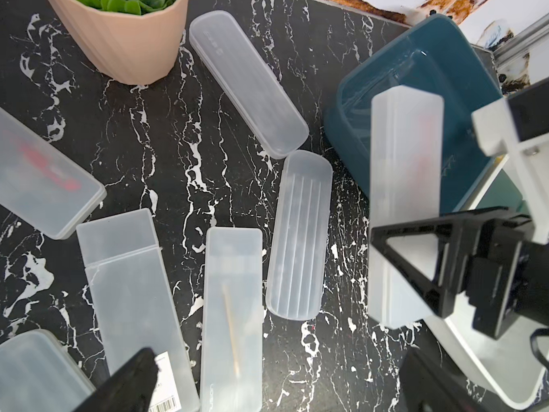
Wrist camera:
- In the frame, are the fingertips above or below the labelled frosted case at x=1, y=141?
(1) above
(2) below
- 2
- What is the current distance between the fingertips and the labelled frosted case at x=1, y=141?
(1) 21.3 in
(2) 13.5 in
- 2
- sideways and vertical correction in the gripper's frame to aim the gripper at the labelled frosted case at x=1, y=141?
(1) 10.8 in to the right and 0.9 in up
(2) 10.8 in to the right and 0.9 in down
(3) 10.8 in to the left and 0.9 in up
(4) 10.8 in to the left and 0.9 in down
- 3
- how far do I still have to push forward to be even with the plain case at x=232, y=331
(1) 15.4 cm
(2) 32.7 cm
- 1
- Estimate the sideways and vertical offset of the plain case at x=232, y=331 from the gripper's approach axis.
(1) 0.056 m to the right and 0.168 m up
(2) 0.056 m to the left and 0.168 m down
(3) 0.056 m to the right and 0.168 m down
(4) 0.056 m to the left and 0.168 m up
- 2
